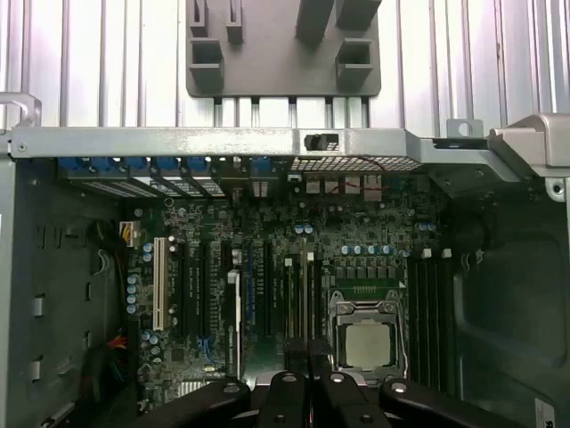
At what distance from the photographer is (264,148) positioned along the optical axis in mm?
200

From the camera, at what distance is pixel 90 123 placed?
364mm

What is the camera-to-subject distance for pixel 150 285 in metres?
0.336

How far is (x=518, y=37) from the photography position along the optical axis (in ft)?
1.310

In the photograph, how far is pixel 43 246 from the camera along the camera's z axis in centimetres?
22.2

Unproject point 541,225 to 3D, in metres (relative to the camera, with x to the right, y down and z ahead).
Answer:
(0.176, 0.004, 0.238)

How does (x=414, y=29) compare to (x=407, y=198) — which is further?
(x=414, y=29)

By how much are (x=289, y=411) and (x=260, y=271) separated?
252 mm

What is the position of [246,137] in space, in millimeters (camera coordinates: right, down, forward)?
(-21, -46, 200)

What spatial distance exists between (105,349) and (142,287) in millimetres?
69

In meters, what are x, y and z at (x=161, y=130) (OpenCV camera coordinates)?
(-0.068, -0.050, 0.197)

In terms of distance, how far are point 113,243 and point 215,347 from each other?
13.5 cm

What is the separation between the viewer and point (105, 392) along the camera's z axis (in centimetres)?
27.2

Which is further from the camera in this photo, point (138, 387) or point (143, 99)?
point (143, 99)

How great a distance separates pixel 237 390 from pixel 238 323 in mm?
169

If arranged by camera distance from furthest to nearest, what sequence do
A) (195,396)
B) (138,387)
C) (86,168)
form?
1. (138,387)
2. (86,168)
3. (195,396)

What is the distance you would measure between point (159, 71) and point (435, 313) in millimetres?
378

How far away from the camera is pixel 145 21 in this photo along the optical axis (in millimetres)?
375

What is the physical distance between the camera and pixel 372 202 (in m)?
0.356

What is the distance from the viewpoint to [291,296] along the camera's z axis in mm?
343

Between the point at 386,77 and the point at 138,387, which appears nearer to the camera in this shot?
the point at 138,387

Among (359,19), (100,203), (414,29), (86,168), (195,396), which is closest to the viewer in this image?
(195,396)

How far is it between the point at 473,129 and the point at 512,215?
8.9 centimetres
